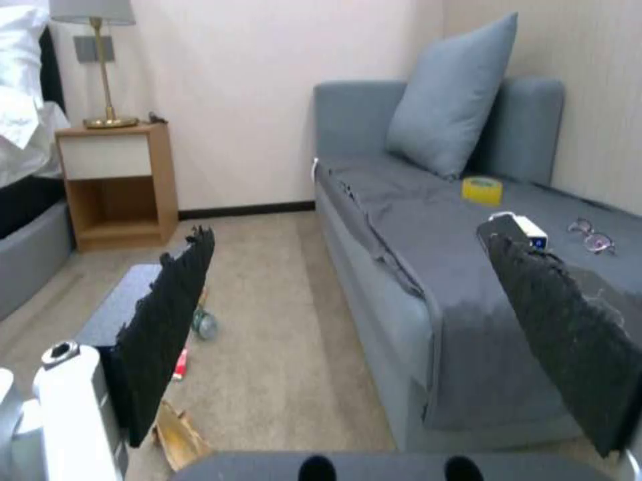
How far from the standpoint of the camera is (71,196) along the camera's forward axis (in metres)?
1.496

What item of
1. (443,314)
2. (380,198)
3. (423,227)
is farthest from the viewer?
(380,198)

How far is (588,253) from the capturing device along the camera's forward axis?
2.343ft

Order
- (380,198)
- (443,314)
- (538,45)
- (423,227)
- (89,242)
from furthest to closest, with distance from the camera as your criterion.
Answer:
1. (89,242)
2. (538,45)
3. (380,198)
4. (423,227)
5. (443,314)

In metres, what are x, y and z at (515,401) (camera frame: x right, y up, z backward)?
(0.357, -0.220, -0.593)

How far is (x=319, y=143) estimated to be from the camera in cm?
180.1

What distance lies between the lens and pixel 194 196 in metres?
1.915

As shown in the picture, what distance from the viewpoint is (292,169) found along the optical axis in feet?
6.473

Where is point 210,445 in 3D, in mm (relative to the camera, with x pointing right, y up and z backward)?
(-250, -347, -732)

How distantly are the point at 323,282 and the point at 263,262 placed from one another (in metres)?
0.314

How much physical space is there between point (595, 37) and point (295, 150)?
4.525 feet

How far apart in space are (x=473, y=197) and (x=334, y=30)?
1186mm

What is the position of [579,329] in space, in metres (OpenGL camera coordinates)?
(0.064, -0.016, -0.081)

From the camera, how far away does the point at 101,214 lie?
1725 mm

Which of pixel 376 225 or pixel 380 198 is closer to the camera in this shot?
pixel 376 225

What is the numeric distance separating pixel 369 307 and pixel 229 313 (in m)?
0.544

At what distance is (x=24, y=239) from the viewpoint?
121.1 centimetres

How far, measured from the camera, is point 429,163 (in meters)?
1.319

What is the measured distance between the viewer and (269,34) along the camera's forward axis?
177.2 centimetres

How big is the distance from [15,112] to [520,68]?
6.354ft

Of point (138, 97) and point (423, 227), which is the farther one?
point (138, 97)

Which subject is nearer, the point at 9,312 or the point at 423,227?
the point at 423,227

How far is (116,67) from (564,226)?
2.023 meters
